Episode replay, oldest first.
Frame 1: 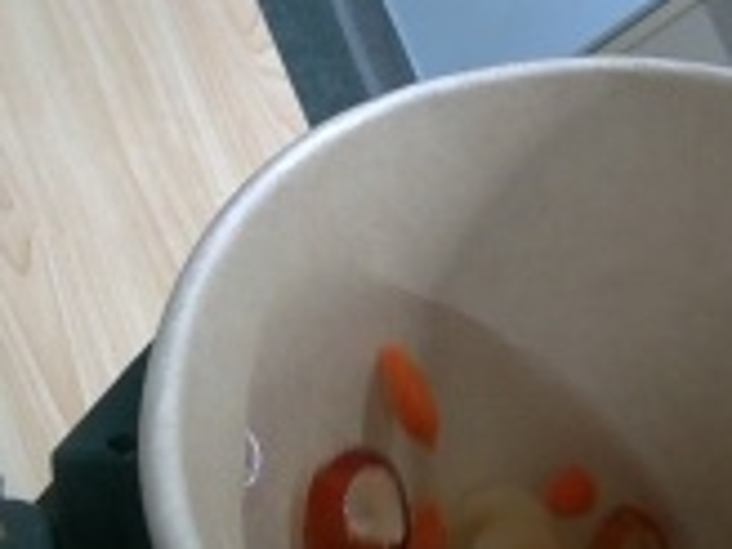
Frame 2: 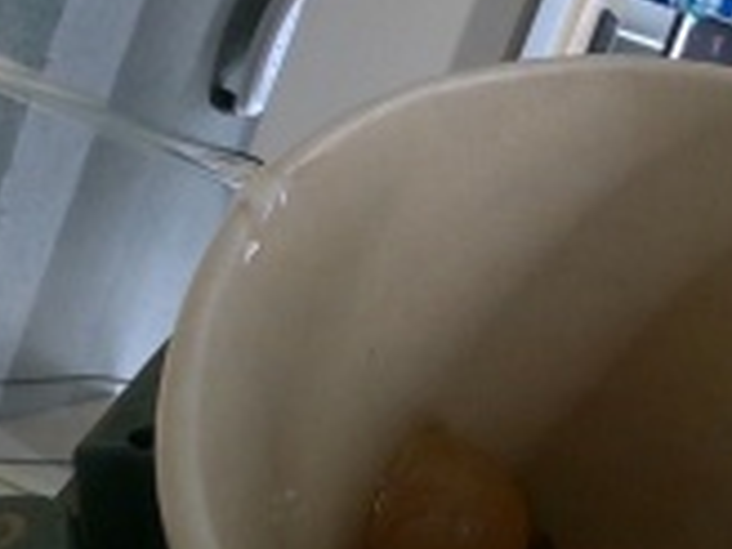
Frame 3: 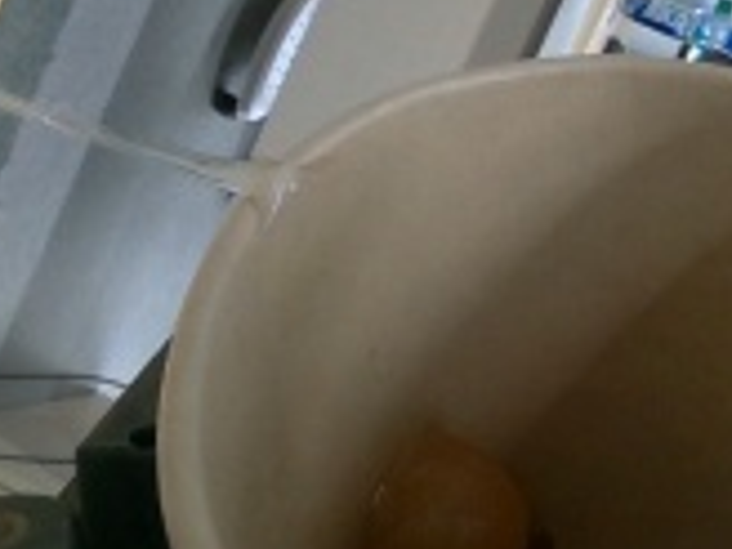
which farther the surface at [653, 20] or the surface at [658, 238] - the surface at [653, 20]
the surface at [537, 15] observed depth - 1.45 m
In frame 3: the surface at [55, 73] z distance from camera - 1.58 m
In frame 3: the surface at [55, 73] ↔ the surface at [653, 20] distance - 0.95 m
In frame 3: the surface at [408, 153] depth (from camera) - 0.09 m
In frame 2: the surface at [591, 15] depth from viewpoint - 1.54 m
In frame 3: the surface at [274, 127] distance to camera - 1.56 m
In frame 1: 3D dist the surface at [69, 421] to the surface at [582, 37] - 1.34 m
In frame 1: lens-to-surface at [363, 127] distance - 0.09 m
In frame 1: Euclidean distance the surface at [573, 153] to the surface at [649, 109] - 0.01 m
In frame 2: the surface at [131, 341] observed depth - 2.16 m
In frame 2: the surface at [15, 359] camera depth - 1.80 m
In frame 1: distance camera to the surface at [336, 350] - 0.10 m
